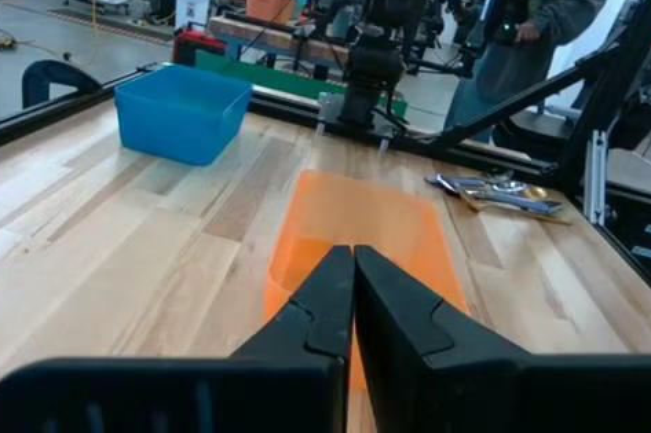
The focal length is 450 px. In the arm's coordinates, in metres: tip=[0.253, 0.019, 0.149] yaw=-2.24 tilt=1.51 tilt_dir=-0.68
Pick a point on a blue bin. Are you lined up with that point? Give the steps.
Blue bin: pixel (196, 118)
Going straight down, the gripper lands: below the image
Error right in the image ≈ -0.125 m
Error up in the image ≈ 0.387 m
Image right, in the arm's axes = (cos(yaw), sin(yaw)) = (cos(-2.24), sin(-2.24)) = (-0.620, -0.784)
Image up, in the arm's axes = (-sin(yaw), cos(yaw)) = (0.784, -0.620)
Move = error right × image right + error up × image up = -0.125 × (-0.620, -0.784) + 0.387 × (0.784, -0.620) = (0.381, -0.142) m
Target = tip + move = (0.253, 0.019) + (0.381, -0.142) = (0.634, -0.123) m
Distance to move = √(0.381² + (-0.142)²) = 0.407 m
Lined up (within 0.02 m)? 0.407 ≥ 0.02, so no
